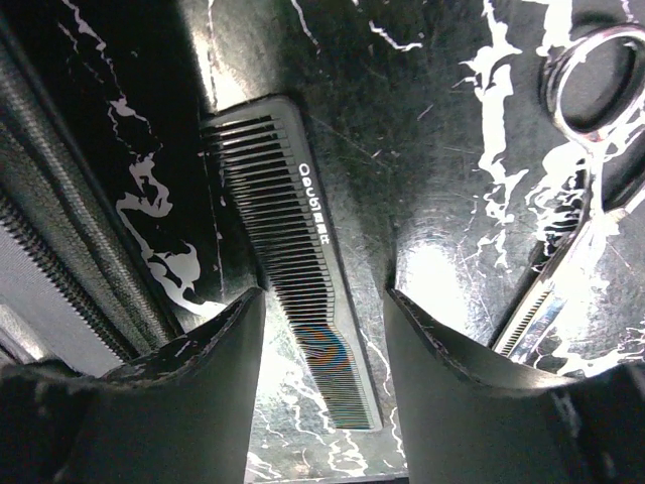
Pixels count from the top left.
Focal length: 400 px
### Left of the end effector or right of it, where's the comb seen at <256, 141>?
left

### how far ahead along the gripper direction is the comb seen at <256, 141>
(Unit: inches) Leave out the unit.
0.6

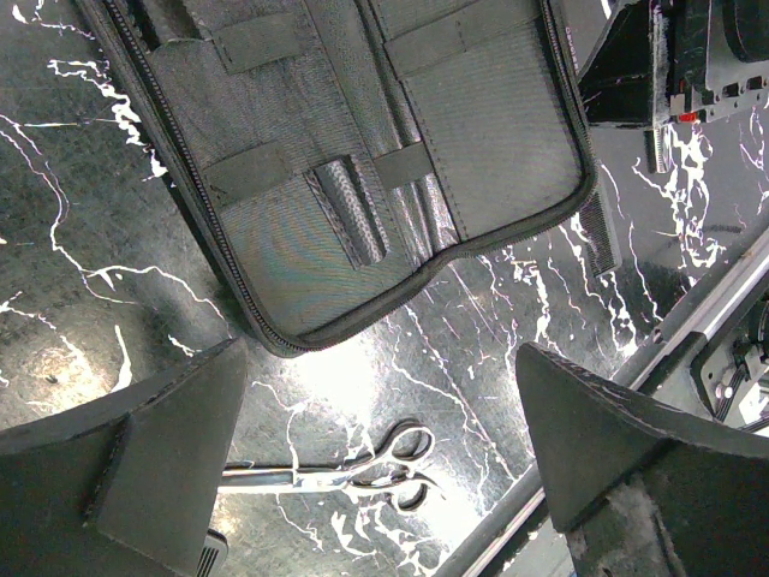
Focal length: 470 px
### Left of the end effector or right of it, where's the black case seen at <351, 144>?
left

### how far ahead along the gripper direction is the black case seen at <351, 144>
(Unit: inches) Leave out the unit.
5.0

